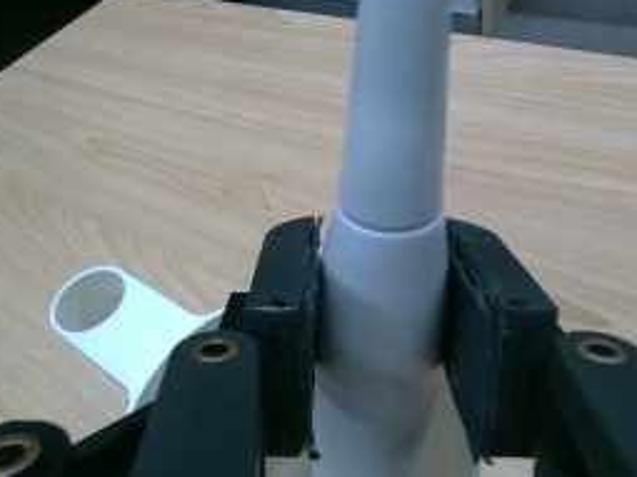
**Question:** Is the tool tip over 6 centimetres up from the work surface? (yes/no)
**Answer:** Yes.

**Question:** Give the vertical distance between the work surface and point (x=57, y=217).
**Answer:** 0.0 centimetres.

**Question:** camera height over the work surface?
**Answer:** 20.5 centimetres.

